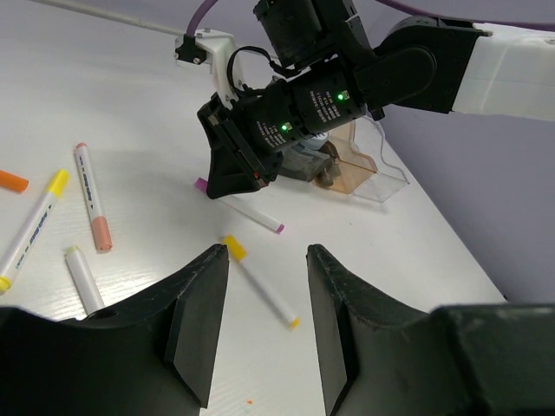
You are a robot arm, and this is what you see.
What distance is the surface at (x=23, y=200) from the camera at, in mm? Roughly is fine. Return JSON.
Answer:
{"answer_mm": 290}
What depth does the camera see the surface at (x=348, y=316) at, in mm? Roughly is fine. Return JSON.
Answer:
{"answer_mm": 68}
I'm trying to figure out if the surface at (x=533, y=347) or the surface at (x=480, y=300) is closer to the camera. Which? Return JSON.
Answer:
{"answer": "surface at (x=533, y=347)"}
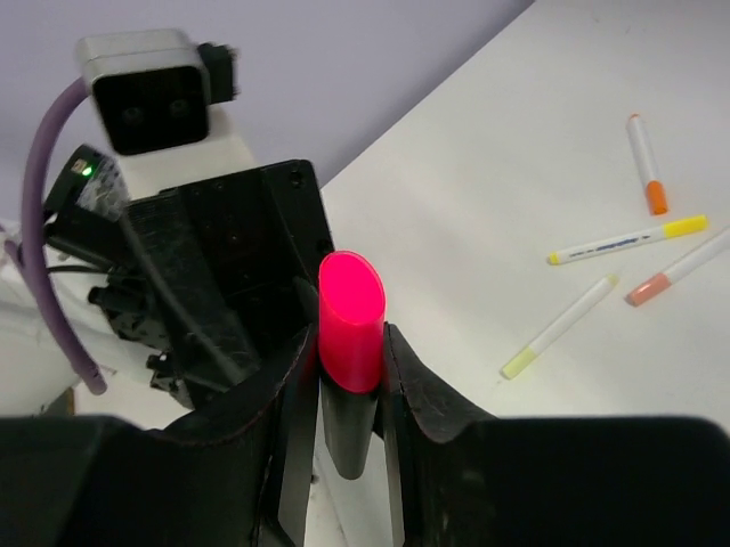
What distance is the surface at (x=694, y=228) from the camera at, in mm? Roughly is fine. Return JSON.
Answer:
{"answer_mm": 359}
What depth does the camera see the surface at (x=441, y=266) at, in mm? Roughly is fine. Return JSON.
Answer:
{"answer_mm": 482}
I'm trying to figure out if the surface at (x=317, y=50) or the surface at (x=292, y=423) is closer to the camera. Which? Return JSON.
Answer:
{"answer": "surface at (x=292, y=423)"}
